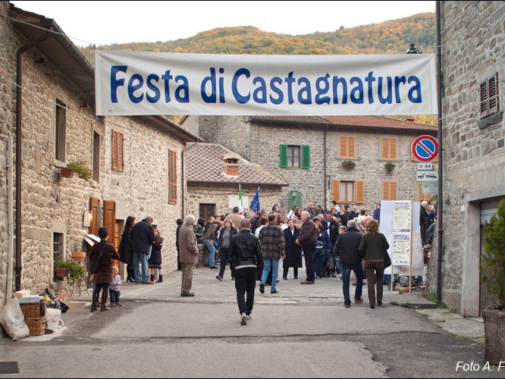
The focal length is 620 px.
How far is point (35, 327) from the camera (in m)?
9.023
